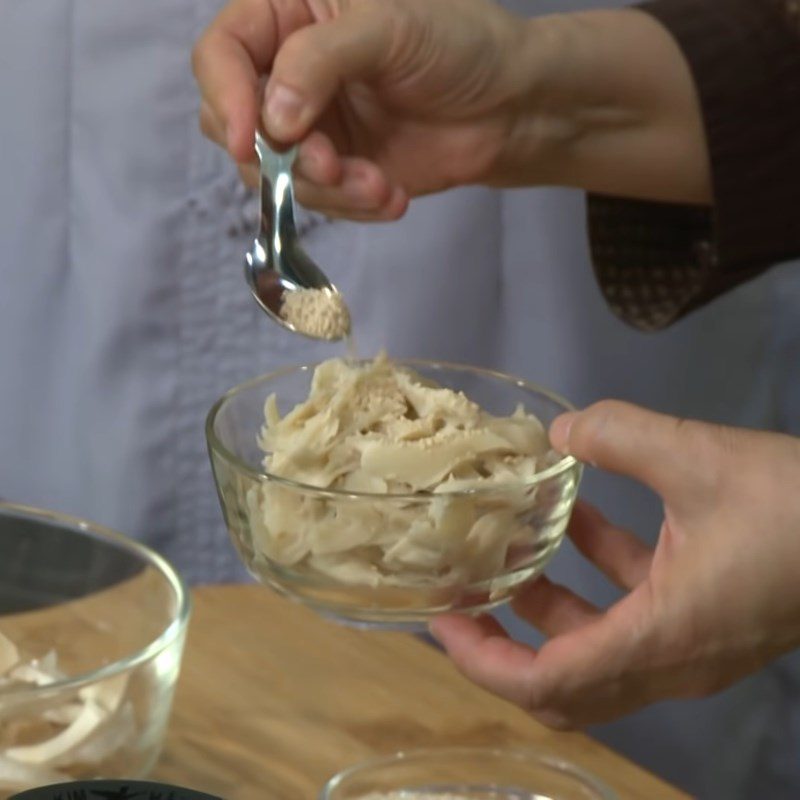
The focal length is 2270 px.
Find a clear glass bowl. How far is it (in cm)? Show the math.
Location: (389, 511)
Edges: (218, 493), (563, 526)
Size in the image = sqrt((563 - 218)^2 + (526 - 493)^2) = 347 px
True size: about 11.7 cm
Distance = focal length * true size / size in the image = 2270 * 11.7 / 347 = 76.5 cm
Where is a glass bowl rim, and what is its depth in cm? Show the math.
Location: (373, 496)
Edges: (208, 436), (574, 457)
Size in the image = sqrt((574 - 208)^2 + (457 - 436)^2) = 367 px
True size: about 12.4 cm
Distance = focal length * true size / size in the image = 2270 * 12.4 / 367 = 76.7 cm
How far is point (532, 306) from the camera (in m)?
1.090
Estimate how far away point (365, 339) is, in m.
1.075
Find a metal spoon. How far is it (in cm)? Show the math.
Location: (284, 250)
Edges: (256, 132), (304, 334)
Size in the image = sqrt((304 - 256)^2 + (334 - 132)^2) = 208 px
True size: about 7.6 cm
Distance = focal length * true size / size in the image = 2270 * 7.6 / 208 = 82.9 cm
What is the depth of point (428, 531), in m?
0.736
